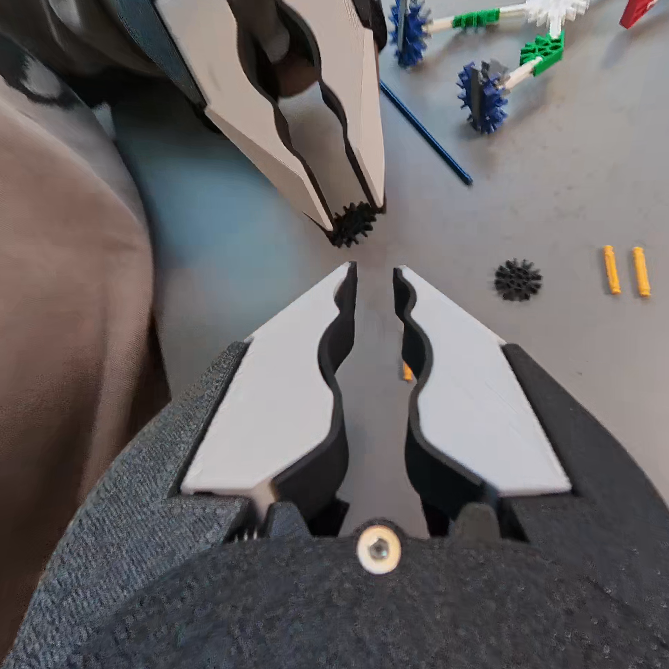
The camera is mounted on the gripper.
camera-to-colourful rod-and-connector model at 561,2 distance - 8.2 in
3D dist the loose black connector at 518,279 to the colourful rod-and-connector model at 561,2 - 7.5 in
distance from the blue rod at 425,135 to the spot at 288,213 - 3.8 in
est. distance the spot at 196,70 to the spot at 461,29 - 8.2 in
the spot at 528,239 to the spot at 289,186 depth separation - 1.4 in
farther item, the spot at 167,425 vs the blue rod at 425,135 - the blue rod at 425,135
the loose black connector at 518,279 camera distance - 7.1 in
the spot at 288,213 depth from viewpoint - 9.2 in
